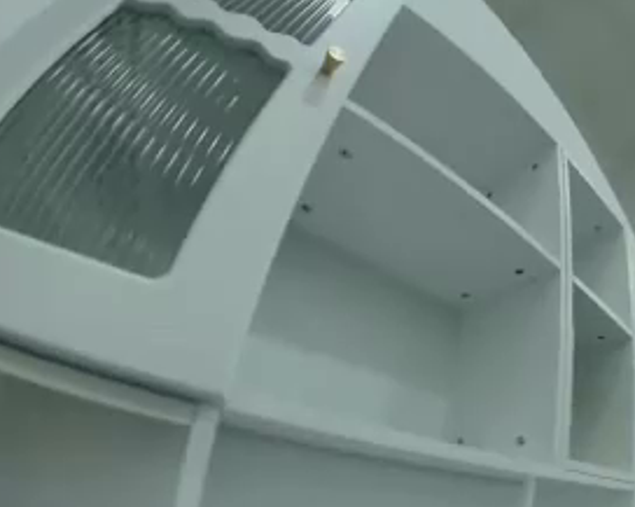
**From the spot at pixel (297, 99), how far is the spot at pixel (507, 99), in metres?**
0.470 m

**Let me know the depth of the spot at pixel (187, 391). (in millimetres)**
229 mm

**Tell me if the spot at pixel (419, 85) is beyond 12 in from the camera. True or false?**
True

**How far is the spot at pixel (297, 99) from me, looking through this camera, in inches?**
14.3 in

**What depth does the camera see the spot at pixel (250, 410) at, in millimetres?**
245 mm

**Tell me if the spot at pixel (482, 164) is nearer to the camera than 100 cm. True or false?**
True

